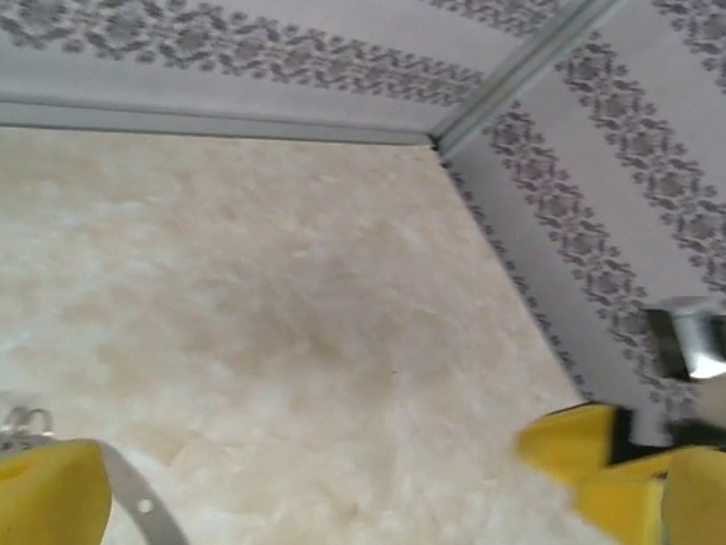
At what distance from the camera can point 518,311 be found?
0.750 m

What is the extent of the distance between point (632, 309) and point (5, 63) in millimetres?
709

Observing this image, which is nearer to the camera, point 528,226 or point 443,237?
point 443,237

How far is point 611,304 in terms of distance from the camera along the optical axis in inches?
30.92

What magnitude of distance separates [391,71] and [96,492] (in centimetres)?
66.6

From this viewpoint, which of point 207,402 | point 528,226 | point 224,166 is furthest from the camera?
point 528,226

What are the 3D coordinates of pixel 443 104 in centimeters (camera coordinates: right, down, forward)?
(11.0, -22.9, 83.8)

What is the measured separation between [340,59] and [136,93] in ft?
0.695

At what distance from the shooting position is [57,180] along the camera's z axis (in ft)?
1.456

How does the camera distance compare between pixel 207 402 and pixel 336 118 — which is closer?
pixel 207 402

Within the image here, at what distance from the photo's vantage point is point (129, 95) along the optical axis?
1.735 ft

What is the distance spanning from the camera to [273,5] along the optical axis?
0.522 metres

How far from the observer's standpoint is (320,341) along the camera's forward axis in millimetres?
523

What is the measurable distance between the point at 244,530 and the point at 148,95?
14.44 inches

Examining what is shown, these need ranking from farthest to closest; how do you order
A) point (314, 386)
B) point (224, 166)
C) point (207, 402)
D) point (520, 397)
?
point (520, 397)
point (224, 166)
point (314, 386)
point (207, 402)

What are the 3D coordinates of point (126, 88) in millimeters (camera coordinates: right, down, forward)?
(-200, -155, 523)

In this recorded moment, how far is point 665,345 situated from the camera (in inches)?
12.75

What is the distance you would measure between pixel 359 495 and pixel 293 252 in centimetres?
21.3

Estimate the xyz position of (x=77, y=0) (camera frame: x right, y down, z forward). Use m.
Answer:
(-0.198, -0.189, 0.427)

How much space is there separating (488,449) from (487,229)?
0.389m

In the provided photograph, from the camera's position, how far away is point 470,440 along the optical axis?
0.573m

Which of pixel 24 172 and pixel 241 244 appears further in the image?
pixel 241 244

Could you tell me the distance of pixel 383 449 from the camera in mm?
502
